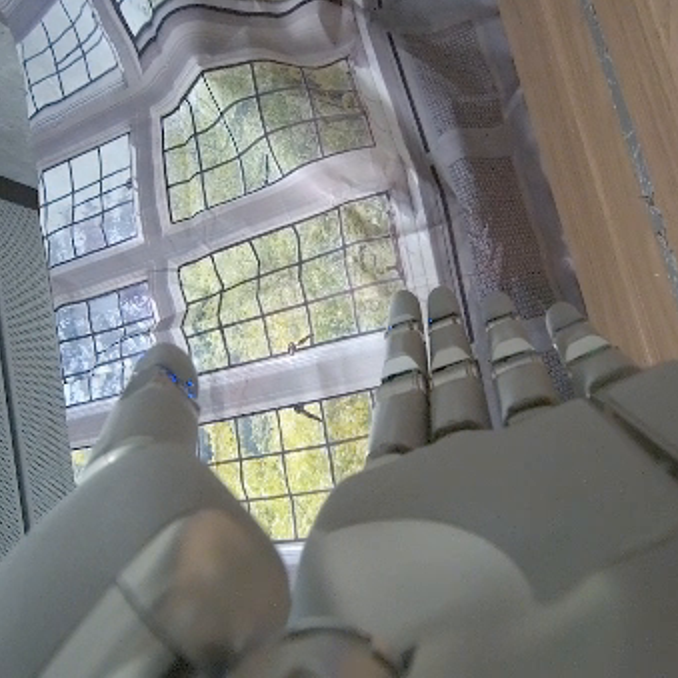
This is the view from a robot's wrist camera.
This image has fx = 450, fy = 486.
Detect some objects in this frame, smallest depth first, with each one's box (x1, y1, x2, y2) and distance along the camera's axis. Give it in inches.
1. window: [178, 194, 402, 372], 23.3 in
2. window: [198, 390, 372, 542], 23.8 in
3. window: [162, 60, 372, 222], 24.5 in
4. window: [56, 282, 156, 406], 29.1 in
5. window: [40, 136, 138, 268], 29.3 in

